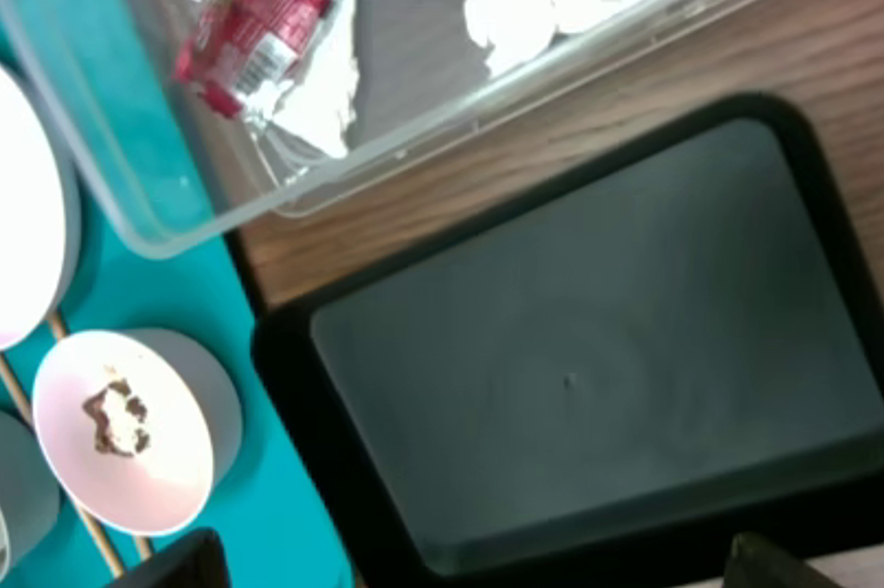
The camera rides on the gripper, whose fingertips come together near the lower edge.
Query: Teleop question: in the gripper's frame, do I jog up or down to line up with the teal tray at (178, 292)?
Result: Down
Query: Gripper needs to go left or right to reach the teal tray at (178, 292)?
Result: Left
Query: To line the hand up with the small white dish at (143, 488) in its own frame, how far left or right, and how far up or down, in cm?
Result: Left: 19.4 centimeters / down: 19.7 centimeters
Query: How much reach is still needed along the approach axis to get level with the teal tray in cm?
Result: Roughly 30.2 centimeters
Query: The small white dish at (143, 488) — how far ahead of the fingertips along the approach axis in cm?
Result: Roughly 26.1 centimeters
